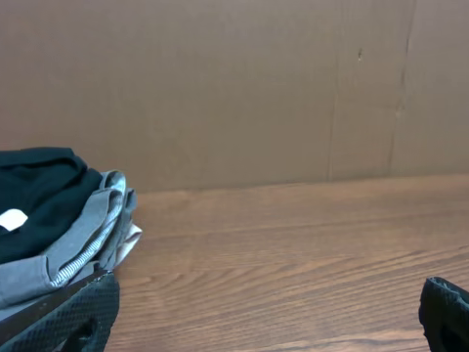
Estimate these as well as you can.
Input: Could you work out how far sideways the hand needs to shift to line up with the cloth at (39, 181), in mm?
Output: Should be 269 millimetres left.
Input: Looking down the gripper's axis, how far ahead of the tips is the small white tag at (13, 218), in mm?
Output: Something like 209 millimetres.
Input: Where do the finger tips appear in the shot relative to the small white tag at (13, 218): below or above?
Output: The finger tips appear below the small white tag at (13, 218) in the shot.
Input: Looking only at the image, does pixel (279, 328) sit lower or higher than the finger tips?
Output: In the image, pixel (279, 328) appears lower than the finger tips.
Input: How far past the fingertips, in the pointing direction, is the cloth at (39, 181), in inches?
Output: About 10.0 inches.
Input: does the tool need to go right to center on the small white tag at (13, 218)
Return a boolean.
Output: false
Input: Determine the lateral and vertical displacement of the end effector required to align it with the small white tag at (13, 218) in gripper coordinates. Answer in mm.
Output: Move 274 millimetres left and 114 millimetres down.
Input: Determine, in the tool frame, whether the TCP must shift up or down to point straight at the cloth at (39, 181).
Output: You'd move down.
